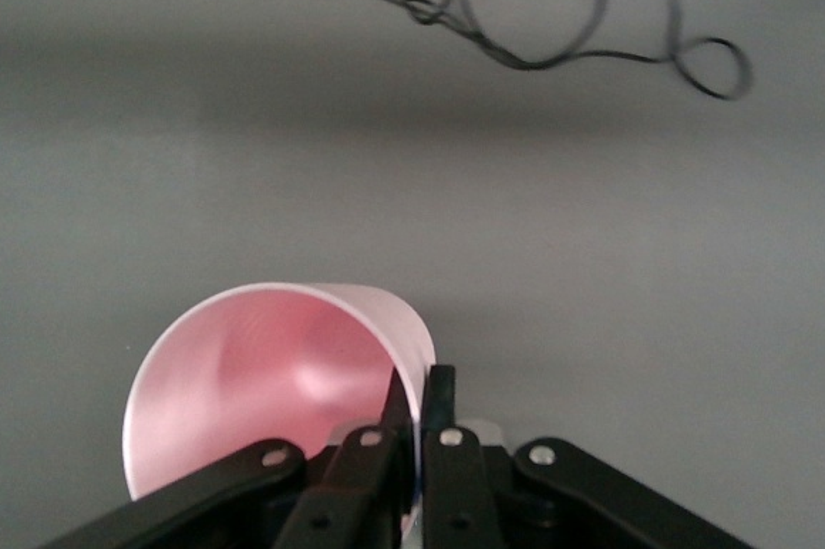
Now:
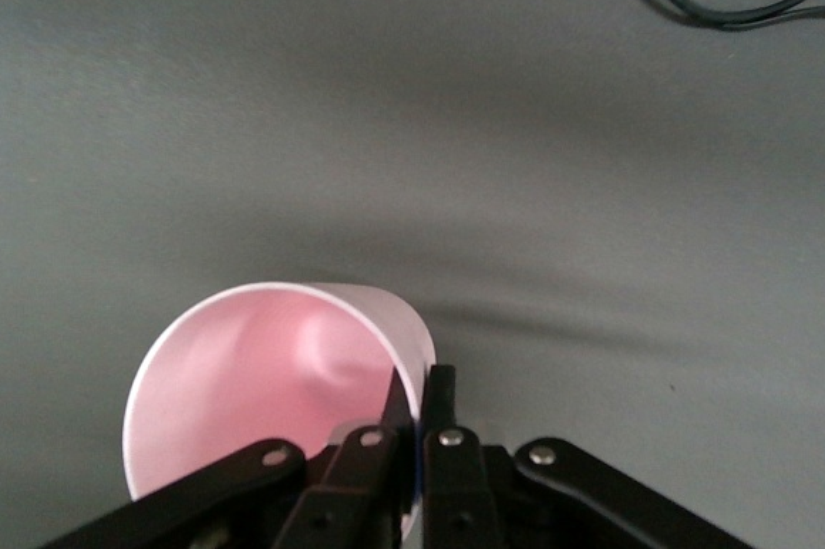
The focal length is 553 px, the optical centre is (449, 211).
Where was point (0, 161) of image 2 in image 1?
[196, 193]
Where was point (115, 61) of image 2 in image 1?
[248, 134]
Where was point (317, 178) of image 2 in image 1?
[357, 174]
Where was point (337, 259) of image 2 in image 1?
[373, 212]
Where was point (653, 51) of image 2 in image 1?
[508, 86]
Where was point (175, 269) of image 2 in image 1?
[292, 232]
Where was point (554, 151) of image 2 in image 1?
[470, 141]
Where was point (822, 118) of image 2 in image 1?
[594, 103]
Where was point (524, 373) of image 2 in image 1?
[475, 253]
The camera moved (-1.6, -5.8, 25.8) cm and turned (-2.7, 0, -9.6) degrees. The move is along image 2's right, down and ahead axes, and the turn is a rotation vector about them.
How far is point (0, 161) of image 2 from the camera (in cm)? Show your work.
Match in image 1: (196, 193)
Lens distortion: small
Corrected for the turn = (196, 193) rotated by (2.7, 0, 9.6) degrees = (204, 125)
Shift in x = 204 - 0 = 204 px
Pixels from centre = 204 - 449 = -245 px
Depth = (focal length * move right - pixels from centre * move ahead) / shift = (553 * (-1.6) - (-245) * 25.8) / 204 = (-884.8 - (-6321)) / 204 = 5436.2 / 204 = 26.6 cm
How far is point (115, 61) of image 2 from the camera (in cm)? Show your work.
Match in image 1: (248, 134)
Lens distortion: small
Corrected for the turn = (248, 134) rotated by (2.7, 0, 9.6) degrees = (264, 74)
Shift in x = 264 - 115 = 149 px
Pixels from centre = 264 - 449 = -185 px
Depth = (focal length * move right - pixels from centre * move ahead) / shift = (553 * (-1.6) - (-185) * 25.8) / 149 = (-884.8 - (-4773)) / 149 = 3888.2 / 149 = 26.1 cm
